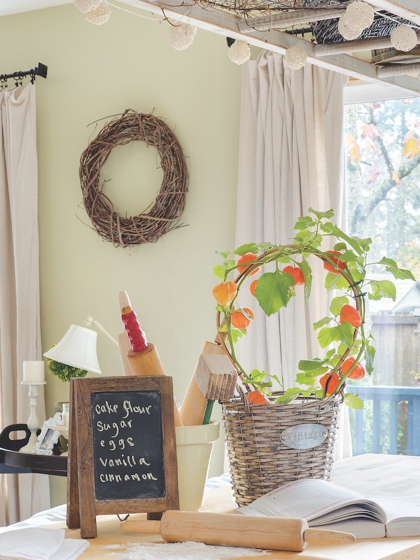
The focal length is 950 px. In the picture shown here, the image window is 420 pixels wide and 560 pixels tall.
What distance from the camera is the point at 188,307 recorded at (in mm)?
4315

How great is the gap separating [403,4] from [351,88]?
237cm

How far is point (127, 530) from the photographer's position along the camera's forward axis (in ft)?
5.53

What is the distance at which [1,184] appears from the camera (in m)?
4.75

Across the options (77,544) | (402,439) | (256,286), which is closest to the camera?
(77,544)

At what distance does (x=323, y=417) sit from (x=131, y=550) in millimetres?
488

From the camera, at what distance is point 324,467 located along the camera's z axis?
187cm

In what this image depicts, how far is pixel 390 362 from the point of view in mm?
3899

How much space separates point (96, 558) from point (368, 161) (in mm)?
2806

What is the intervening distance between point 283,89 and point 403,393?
135 centimetres

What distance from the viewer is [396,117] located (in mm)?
3937

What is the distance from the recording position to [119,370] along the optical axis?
4.59m

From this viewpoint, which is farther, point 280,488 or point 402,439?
point 402,439

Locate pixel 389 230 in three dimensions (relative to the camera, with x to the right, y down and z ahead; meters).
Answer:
(0.74, -0.20, 3.95)

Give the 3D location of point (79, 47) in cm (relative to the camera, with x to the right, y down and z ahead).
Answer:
(-63, -113, 469)

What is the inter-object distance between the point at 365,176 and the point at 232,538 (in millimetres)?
2674

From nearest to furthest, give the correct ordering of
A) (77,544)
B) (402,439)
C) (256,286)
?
(77,544) < (256,286) < (402,439)

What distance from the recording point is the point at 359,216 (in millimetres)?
4019

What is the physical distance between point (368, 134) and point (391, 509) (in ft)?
8.29

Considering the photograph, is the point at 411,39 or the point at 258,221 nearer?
the point at 411,39

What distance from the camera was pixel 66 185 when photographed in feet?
15.5

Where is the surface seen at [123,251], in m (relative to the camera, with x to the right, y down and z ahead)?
(-0.41, -0.13, 4.52)
